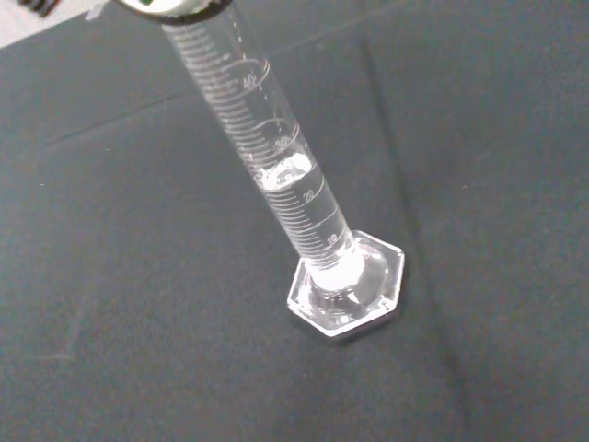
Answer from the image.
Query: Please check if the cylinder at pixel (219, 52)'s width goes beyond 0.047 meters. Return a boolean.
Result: False
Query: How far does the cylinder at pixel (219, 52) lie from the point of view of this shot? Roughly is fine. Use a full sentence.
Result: Relative to the camera, the cylinder at pixel (219, 52) sits at a depth of 18 centimeters.
